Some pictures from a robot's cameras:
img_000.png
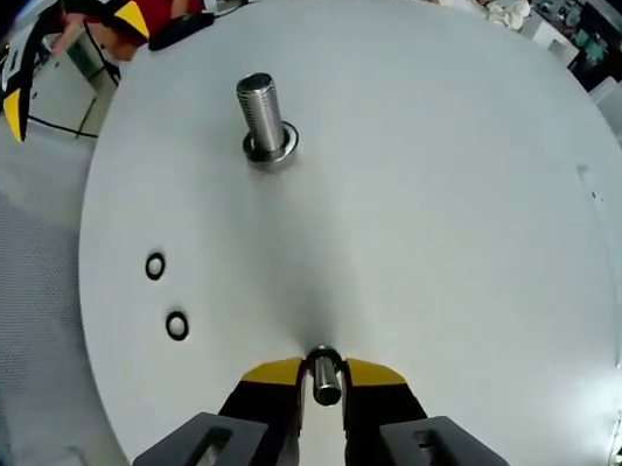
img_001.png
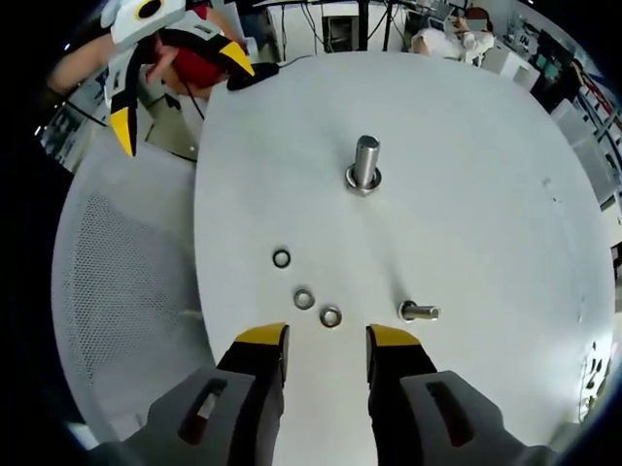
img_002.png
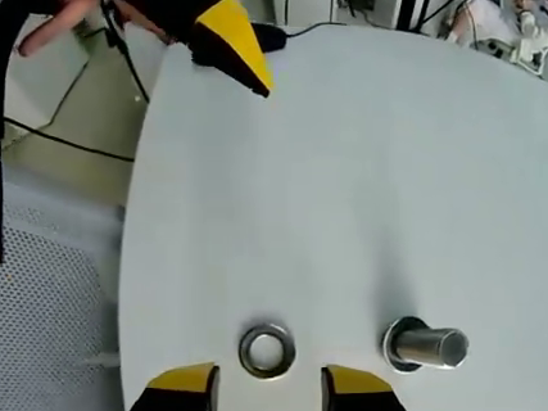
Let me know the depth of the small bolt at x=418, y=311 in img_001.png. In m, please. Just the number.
0.135

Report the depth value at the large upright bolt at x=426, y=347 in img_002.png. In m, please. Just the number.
0.103

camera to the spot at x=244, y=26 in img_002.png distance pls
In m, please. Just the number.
0.100

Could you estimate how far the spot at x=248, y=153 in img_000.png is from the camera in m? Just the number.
0.151

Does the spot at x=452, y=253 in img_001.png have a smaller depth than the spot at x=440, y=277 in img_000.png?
No

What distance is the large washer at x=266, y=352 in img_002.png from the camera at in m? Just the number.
0.154

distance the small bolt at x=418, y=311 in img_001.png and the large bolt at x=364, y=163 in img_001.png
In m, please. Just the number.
0.128

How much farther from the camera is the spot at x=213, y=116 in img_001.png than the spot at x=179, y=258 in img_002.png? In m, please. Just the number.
0.105

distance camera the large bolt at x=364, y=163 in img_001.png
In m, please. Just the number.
0.167

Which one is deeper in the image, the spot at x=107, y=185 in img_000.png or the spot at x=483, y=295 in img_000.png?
spot at x=107, y=185 in img_000.png

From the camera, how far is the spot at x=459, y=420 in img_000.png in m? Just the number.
0.104

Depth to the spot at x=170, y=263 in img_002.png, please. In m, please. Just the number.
0.186

